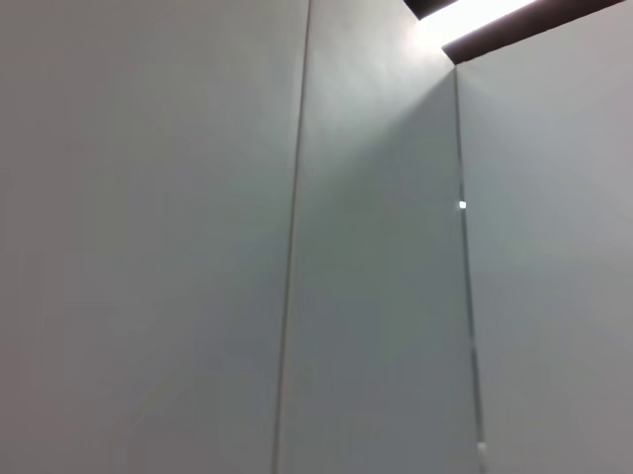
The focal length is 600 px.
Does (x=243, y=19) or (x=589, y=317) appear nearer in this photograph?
(x=243, y=19)

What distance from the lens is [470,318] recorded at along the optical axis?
85.4 centimetres

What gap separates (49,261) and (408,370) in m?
0.469

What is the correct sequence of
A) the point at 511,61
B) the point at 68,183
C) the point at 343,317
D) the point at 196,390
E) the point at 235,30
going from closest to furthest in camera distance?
the point at 68,183 → the point at 196,390 → the point at 235,30 → the point at 343,317 → the point at 511,61

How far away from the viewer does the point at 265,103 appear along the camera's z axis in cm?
55.0

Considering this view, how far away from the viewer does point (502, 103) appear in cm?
90.5

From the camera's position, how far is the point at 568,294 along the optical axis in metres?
0.782

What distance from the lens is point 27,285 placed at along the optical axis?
1.154 feet

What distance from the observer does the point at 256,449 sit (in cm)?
49.2

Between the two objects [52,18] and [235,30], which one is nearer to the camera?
[52,18]

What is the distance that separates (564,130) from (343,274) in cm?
42.6

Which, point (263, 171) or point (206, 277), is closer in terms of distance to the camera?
point (206, 277)

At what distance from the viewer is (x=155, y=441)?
0.414 metres

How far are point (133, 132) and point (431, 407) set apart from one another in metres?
0.512

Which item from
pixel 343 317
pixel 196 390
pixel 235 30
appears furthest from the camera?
pixel 343 317

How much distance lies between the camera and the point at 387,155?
0.734 meters

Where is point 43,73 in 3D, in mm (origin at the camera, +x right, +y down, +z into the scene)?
(-164, -103, 375)

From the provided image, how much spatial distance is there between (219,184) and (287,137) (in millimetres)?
111

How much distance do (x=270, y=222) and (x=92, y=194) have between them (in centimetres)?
17.7

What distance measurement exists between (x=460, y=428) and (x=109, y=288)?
1.857ft

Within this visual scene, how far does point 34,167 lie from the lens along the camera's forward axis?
36.3cm

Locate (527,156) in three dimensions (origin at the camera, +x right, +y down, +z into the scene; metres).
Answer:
(0.310, -0.118, 0.861)

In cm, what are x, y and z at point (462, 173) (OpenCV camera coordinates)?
(23.2, -10.1, 91.6)
